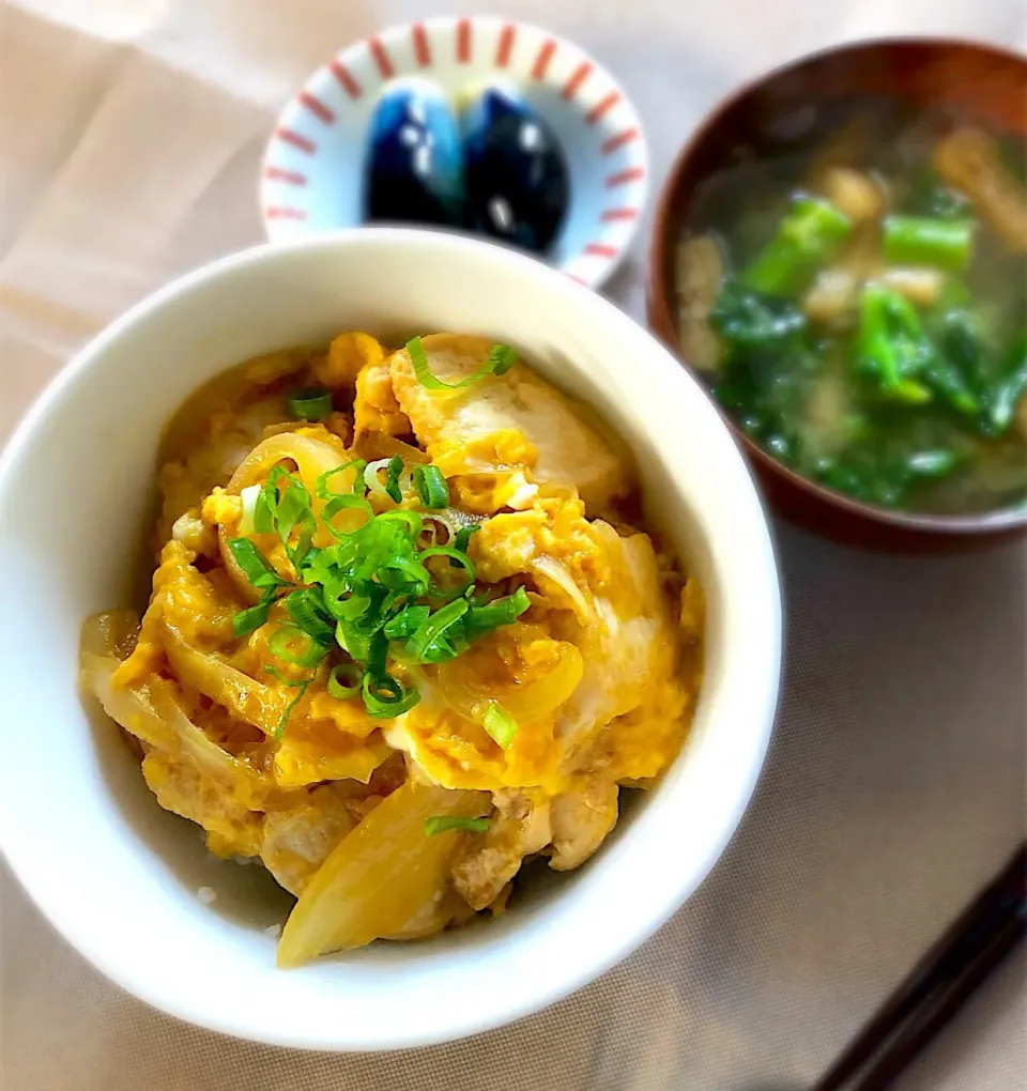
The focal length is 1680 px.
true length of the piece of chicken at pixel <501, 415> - 0.048 m
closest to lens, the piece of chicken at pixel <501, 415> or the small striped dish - the piece of chicken
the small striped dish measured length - 0.091 m
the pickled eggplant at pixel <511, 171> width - 0.025 m
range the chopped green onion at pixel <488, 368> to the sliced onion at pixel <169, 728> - 0.086 m
